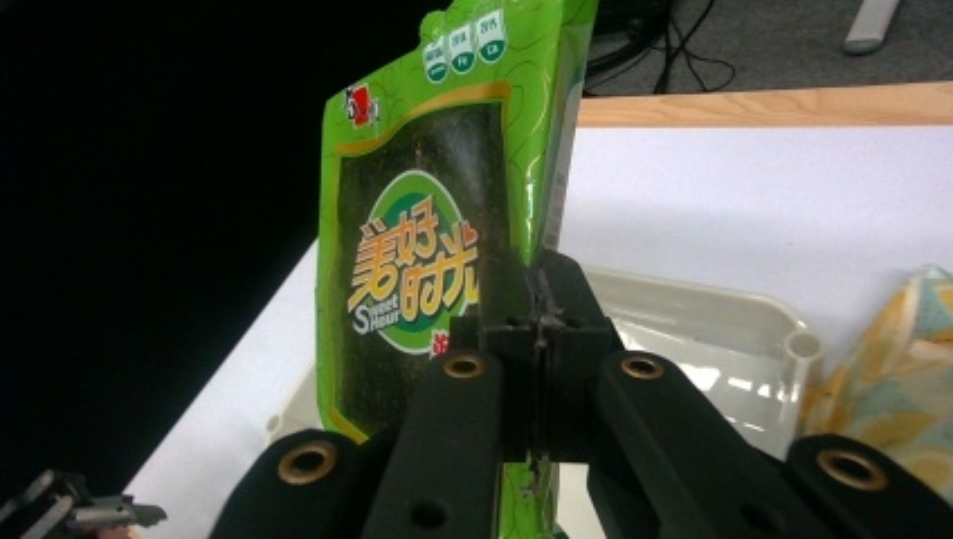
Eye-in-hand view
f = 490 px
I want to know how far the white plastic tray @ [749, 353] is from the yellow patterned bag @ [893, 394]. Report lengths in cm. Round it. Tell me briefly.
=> Best guess: 9 centimetres.
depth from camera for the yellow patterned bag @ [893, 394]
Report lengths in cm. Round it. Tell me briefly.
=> 19 centimetres.
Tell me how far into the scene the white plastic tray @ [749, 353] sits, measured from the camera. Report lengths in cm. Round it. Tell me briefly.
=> The depth is 27 centimetres.
